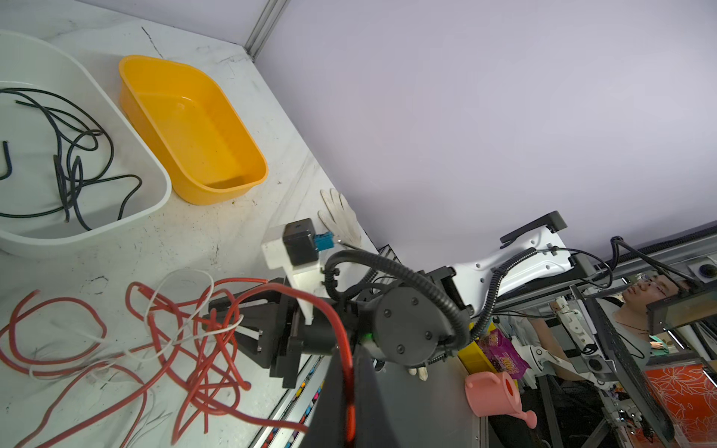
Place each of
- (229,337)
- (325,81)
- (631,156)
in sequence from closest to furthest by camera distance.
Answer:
(229,337), (631,156), (325,81)

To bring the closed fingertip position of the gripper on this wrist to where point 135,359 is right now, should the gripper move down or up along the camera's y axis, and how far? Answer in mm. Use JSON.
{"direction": "down", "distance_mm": 99}

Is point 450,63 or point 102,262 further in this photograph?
point 450,63

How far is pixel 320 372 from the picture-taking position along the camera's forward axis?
1.490 ft

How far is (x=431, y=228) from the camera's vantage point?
2.482 feet

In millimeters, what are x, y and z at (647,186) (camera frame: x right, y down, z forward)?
(616, -65, 525)

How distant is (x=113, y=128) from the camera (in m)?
0.34

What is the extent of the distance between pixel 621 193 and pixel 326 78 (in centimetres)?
76.5

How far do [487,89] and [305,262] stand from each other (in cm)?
59.6

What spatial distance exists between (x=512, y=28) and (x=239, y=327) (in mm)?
717

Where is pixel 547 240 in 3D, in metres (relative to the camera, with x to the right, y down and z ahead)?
(0.273, 0.026, 0.352)

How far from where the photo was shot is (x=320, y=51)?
0.72 metres

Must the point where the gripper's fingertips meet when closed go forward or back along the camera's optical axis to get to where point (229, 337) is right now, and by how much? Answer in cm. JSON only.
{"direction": "forward", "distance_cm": 16.4}

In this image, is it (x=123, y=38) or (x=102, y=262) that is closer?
(x=102, y=262)

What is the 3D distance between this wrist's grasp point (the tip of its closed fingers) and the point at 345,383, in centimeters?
1.8

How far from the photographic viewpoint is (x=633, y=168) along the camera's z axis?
1.723 feet

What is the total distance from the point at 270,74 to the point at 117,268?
0.70 meters

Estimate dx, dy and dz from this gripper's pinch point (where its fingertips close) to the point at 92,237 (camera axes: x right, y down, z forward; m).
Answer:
(-0.278, -0.034, 0.175)

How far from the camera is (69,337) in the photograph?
0.26m

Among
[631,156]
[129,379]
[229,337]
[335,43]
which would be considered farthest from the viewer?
[335,43]

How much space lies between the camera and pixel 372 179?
78.2 cm

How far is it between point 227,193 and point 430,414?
0.65 metres

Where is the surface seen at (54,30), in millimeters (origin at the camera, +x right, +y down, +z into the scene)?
(-456, -273, 386)

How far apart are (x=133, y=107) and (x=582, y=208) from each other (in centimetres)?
89.3

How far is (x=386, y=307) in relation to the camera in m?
0.22

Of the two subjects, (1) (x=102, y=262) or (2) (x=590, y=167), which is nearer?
(1) (x=102, y=262)

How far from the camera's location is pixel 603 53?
488 millimetres
